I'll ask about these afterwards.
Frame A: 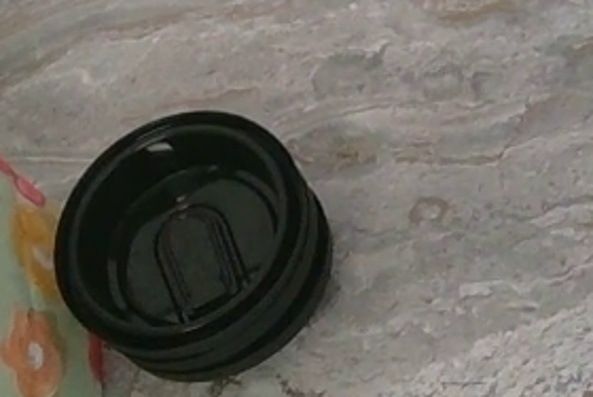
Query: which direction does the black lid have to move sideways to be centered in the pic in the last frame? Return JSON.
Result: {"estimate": "right"}
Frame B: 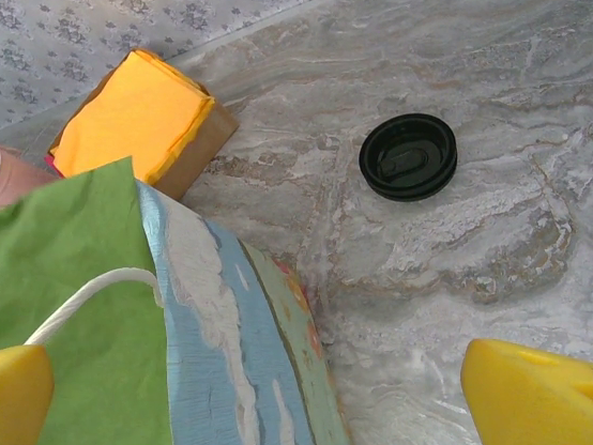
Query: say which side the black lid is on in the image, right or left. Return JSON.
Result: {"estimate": "right"}
